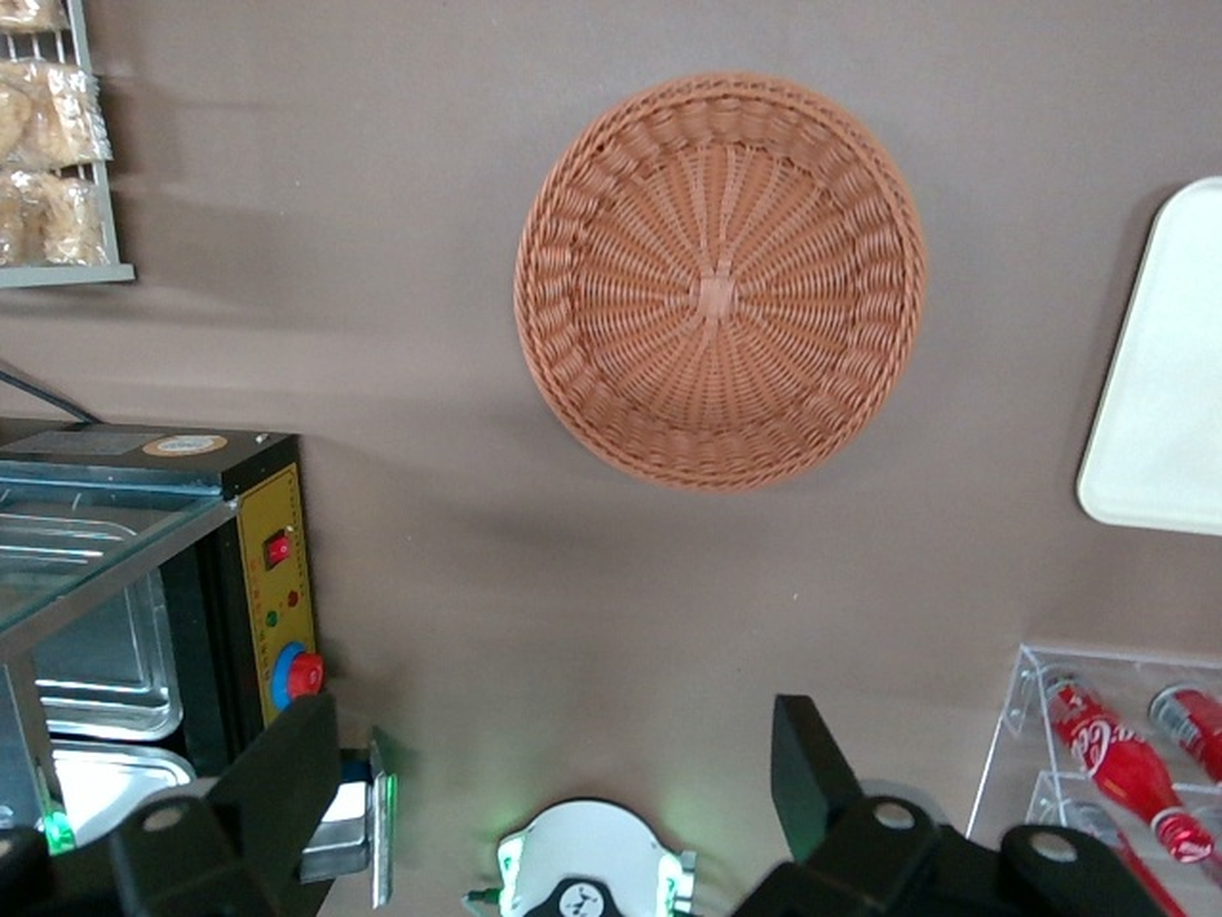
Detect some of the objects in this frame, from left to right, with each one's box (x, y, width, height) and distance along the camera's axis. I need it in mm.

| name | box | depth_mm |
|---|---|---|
| gray wire rack | [0, 0, 134, 288] | 556 |
| packaged bread | [0, 59, 111, 111] | 550 |
| metal baking tray | [0, 514, 183, 227] | 619 |
| black toaster oven | [0, 418, 323, 428] | 580 |
| packaged bread | [40, 174, 67, 92] | 566 |
| metal baking tray | [53, 741, 142, 105] | 645 |
| round wicker basket | [516, 73, 408, 418] | 572 |
| clear plastic bin | [968, 646, 254, 271] | 698 |
| red soda bottle | [1043, 672, 169, 192] | 548 |
| white rectangular tray | [1079, 178, 143, 357] | 593 |

